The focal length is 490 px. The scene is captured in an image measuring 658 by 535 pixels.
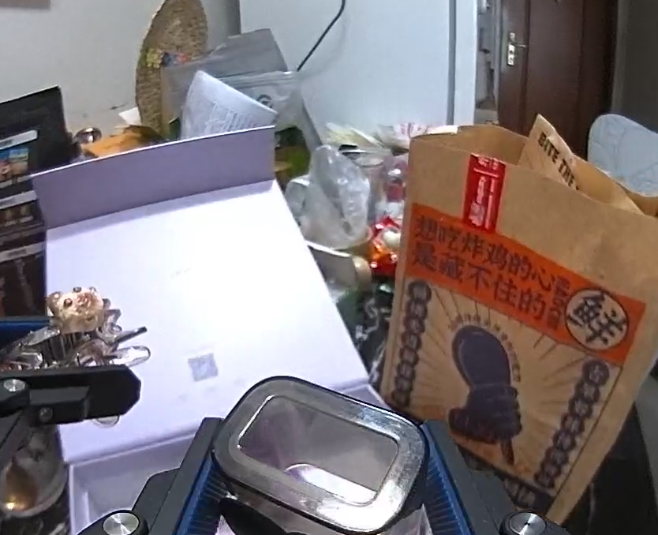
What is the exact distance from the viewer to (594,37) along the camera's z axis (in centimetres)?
299.2

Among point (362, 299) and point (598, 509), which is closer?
point (598, 509)

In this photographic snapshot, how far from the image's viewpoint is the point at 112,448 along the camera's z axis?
28.3 centimetres

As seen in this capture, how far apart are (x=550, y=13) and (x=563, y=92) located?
0.630 metres

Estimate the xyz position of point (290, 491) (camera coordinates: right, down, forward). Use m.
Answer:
(-0.007, 0.042, 0.084)

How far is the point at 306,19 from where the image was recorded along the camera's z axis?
0.928 meters

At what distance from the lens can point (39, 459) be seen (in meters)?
0.285

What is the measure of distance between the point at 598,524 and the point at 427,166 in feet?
0.913

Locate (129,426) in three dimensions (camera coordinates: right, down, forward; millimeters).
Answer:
(-134, 105, 294)

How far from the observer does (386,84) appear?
3.127ft

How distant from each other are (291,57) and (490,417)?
909 millimetres

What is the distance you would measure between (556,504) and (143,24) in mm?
947

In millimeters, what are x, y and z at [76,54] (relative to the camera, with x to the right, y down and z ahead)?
(-400, -349, 652)

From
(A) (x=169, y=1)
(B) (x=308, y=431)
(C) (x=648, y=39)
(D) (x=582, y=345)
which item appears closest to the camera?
(B) (x=308, y=431)

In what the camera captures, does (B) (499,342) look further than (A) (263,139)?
No

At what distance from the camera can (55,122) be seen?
371 millimetres

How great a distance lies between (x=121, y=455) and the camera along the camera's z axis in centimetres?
28.2

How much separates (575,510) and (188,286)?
1.120 feet

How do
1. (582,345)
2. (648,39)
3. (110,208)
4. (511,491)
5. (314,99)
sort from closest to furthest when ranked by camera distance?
(582,345)
(511,491)
(110,208)
(314,99)
(648,39)

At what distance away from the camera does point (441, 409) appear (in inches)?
11.79

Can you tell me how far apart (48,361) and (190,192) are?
298 mm

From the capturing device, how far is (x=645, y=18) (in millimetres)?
2379
